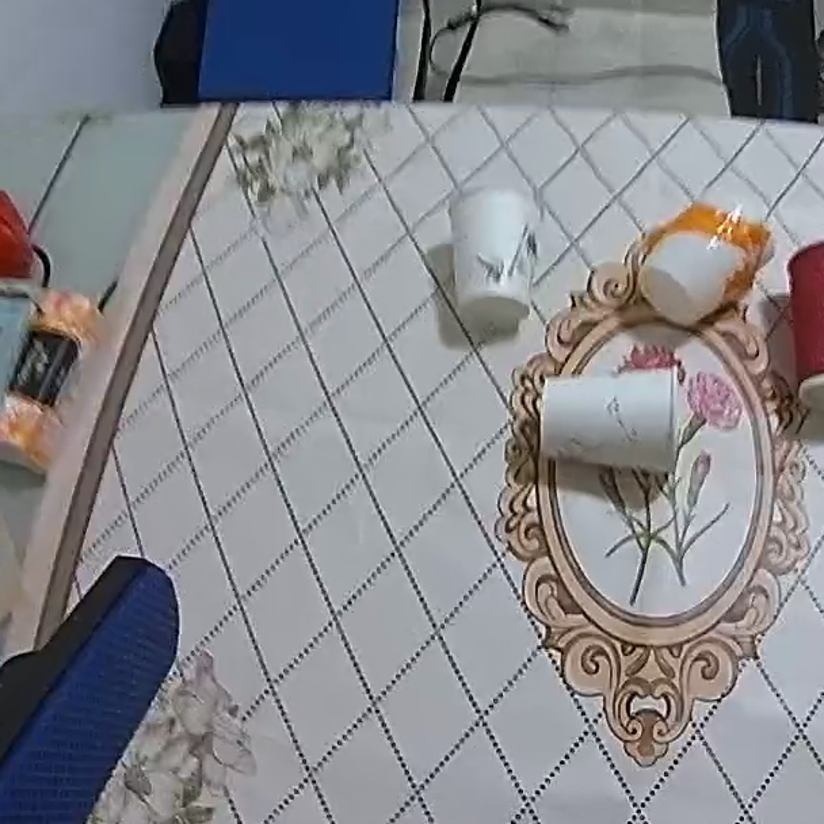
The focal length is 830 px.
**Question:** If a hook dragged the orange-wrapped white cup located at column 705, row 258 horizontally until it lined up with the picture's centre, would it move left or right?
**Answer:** Left

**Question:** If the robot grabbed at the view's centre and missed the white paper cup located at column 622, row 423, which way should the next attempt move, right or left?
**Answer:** Right

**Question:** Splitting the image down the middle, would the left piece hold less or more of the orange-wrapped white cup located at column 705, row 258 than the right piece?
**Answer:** Less

